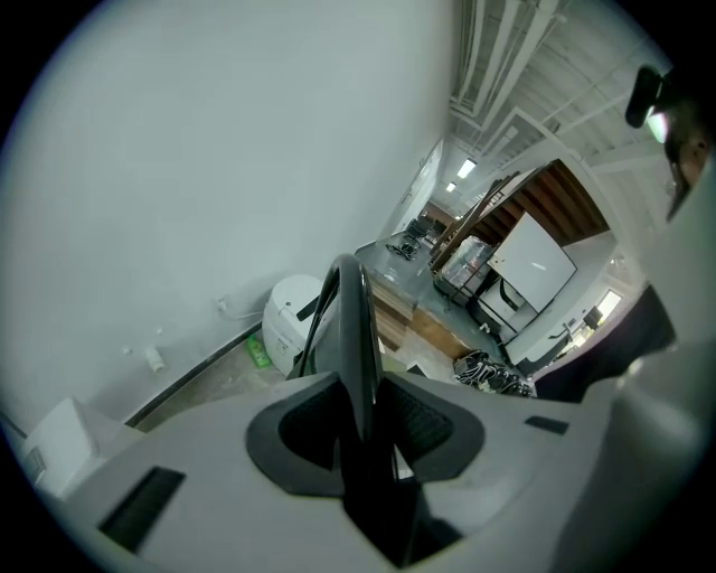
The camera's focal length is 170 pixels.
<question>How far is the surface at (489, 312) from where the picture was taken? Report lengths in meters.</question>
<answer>Around 2.423m.</answer>
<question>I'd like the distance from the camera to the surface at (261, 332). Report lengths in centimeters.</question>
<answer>I'd say 106.2cm.</answer>
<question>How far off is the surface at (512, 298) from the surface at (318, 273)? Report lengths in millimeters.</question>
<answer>approx 2947mm</answer>
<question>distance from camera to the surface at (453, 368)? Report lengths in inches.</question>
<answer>It's roughly 71.7in from the lens.</answer>
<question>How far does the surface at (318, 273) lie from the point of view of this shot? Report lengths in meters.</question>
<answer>1.501m.</answer>
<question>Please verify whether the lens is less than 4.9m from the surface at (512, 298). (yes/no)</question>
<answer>yes</answer>
